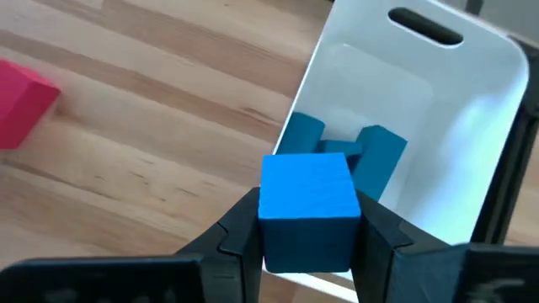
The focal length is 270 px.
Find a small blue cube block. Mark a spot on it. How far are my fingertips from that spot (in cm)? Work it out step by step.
Where the fingertips would meet: pixel (301, 198), depth ≈ 10.9 cm
Small blue cube block: pixel (309, 211), depth ≈ 7.8 cm
Ahead = object depth − fingertip depth = 7.8 − 10.9 = -3.1 cm
Right of the fingertips ≈ -0.1 cm
Down from the fingertips ≈ -0.1 cm
Distance = √(ahead² + right² + down²) = √((-3.1)² + (-0.1)² + (-0.1)²) = 3.1 cm
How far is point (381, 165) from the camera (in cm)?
21.8
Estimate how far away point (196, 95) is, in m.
0.239
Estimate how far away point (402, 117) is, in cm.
25.6
